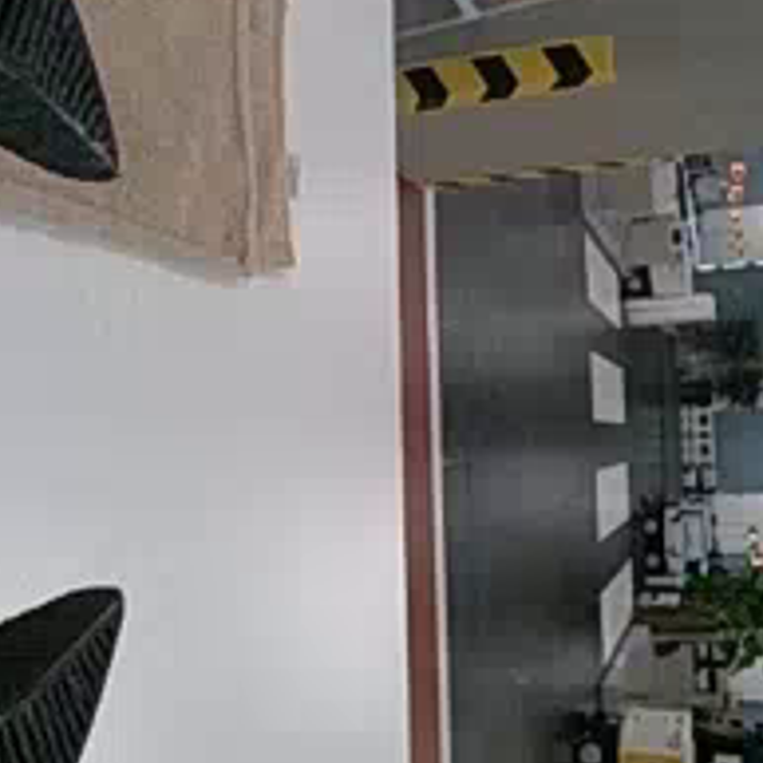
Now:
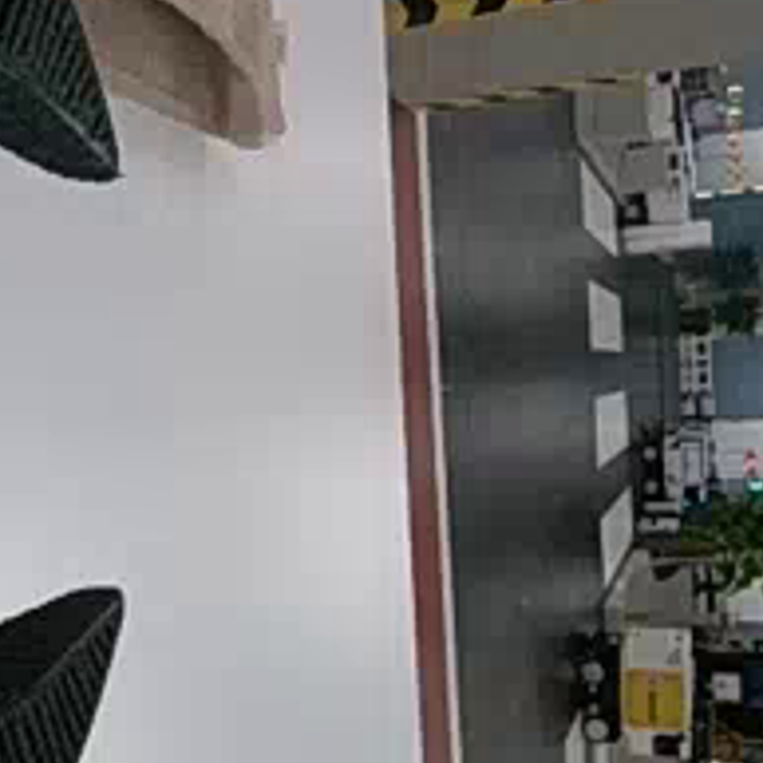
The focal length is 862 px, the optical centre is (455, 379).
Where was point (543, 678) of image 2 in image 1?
[540, 757]
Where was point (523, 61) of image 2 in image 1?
[530, 145]
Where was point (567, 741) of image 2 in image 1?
out of view
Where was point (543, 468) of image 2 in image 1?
[543, 542]
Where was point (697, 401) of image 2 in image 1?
[699, 473]
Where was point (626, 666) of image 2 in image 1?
[625, 748]
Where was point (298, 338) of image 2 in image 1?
[297, 472]
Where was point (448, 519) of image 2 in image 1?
[446, 596]
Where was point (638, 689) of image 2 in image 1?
out of view
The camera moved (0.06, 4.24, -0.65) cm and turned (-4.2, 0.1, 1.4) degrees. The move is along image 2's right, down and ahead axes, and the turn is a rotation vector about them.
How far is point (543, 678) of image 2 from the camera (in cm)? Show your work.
Match in image 1: (540, 757)
Lens distortion: small
Corrected for the turn = (540, 757) rotated by (4.2, -0.1, -1.4) degrees = (544, 682)
Disparity in y = 682 − 678 = 4 px, too small to triangulate
Depth by eye ≈ 460.5 cm
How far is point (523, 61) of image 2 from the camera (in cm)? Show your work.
Match in image 1: (530, 145)
Lens distortion: small
Corrected for the turn = (530, 145) rotated by (4.2, -0.1, -1.4) degrees = (524, 74)
Disparity in y = 74 − 61 = 13 px
Pixels from centre = 74 − 379 = -305 px
Depth = (focal length × move down − pixels from centre × move ahead) / disparity = (862 × 4.24 − (-305) × (-0.65)) / 13 = (3654.88 − 198.25) / 13 = 3456.63 / 13 = 265.9 cm
